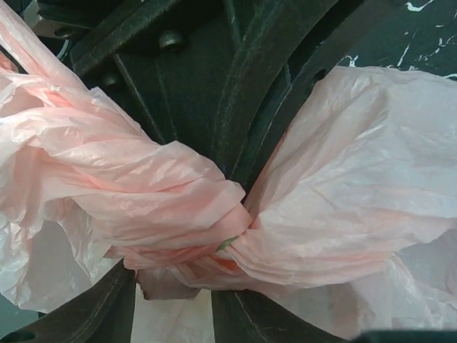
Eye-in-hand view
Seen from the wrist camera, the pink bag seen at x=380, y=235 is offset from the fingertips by 2.4 in right.
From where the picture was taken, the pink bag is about 4.4 in away.
